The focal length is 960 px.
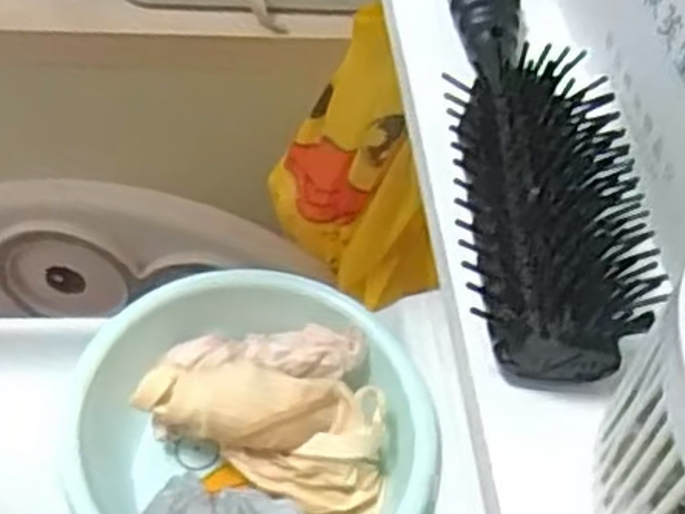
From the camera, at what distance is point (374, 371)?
0.649 m

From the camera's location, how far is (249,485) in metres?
0.628

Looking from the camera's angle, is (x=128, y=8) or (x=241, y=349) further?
(x=128, y=8)

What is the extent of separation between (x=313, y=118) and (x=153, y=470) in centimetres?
30.6

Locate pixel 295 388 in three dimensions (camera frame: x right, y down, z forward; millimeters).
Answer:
(-30, 83, 609)

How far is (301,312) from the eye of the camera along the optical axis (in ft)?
2.155

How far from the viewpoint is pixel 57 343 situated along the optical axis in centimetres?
65.5

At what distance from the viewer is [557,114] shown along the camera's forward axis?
13.55 inches

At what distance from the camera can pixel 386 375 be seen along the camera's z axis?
2.128ft

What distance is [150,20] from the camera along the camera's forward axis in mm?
869

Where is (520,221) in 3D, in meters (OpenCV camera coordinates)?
(0.057, -0.011, 0.313)

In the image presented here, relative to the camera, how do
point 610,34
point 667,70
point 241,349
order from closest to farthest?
point 667,70 → point 610,34 → point 241,349

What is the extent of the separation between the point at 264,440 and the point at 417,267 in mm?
232

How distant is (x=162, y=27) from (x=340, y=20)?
6.52 inches

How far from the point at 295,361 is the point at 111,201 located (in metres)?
0.205

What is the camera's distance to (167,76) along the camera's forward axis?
88.7 cm

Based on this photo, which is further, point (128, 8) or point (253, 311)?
point (128, 8)

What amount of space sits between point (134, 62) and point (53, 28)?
78 mm

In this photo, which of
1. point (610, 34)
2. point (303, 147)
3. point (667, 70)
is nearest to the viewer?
point (667, 70)

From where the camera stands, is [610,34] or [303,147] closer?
[610,34]

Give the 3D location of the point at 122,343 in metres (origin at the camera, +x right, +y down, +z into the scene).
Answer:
(-0.150, 0.059, 0.646)

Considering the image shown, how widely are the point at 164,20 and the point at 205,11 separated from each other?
4.0cm

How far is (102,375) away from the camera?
25.16 inches
